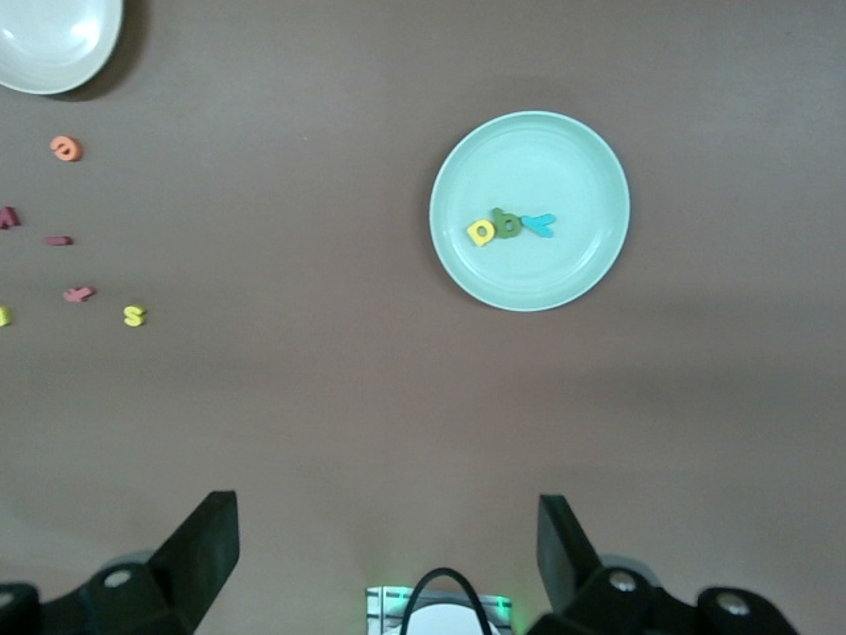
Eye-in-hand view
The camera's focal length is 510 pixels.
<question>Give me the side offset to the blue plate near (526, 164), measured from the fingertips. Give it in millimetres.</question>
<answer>117 millimetres to the right or so.</answer>
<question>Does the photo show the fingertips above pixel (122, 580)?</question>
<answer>Yes.</answer>
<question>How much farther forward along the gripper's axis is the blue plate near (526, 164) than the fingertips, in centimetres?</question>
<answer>Close to 37.8 centimetres.</answer>
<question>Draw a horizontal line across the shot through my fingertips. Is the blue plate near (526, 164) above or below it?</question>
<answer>In the shot, the blue plate near (526, 164) is above the fingertips.</answer>
